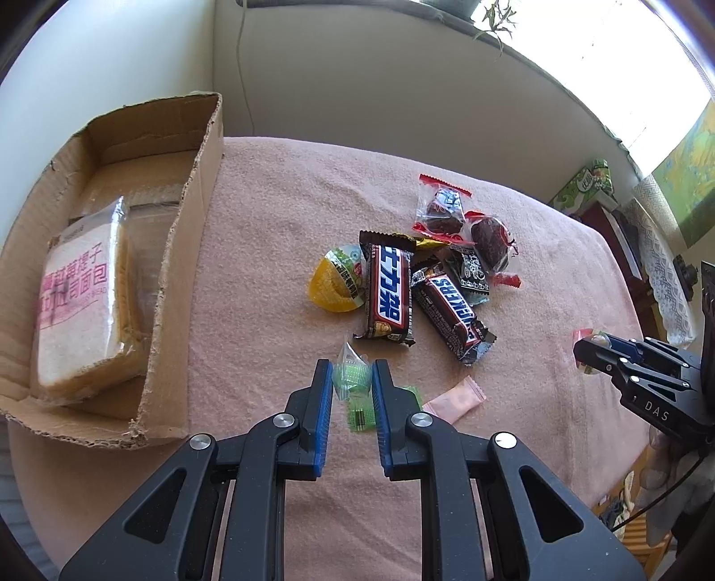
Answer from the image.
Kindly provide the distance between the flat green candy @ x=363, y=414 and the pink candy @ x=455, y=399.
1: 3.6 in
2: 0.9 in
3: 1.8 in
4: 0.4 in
1
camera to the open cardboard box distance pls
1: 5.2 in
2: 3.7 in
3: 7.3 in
1
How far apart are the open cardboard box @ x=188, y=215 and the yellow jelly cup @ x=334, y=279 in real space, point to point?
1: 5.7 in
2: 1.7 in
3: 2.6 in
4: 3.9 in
4
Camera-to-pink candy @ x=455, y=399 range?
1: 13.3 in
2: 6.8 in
2
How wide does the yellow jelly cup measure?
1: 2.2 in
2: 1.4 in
2
